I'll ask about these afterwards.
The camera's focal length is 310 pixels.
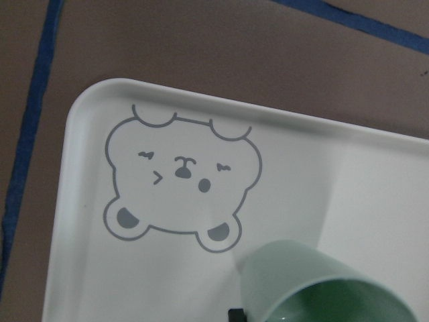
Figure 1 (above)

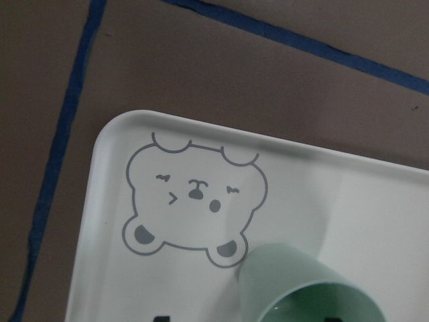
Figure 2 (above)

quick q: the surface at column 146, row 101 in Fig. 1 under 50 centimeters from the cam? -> yes
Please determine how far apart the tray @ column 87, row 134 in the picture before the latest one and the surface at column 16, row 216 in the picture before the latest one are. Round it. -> 7 centimeters
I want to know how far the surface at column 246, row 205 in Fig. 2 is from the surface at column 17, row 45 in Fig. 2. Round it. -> 19 centimeters
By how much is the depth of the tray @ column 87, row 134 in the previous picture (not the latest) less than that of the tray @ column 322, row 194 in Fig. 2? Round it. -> 4 centimeters
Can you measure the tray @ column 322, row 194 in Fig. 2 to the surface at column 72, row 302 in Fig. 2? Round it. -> 20 centimeters
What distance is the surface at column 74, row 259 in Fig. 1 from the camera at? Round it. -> 20 centimeters
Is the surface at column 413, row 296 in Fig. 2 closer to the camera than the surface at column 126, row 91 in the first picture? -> no
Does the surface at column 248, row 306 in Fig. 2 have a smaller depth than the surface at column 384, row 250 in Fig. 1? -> yes
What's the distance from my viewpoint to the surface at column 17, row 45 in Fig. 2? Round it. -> 20 centimeters
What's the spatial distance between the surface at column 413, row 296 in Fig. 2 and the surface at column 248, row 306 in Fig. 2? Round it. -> 16 centimeters
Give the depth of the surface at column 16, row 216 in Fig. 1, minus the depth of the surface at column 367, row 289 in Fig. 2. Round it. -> -5 centimeters
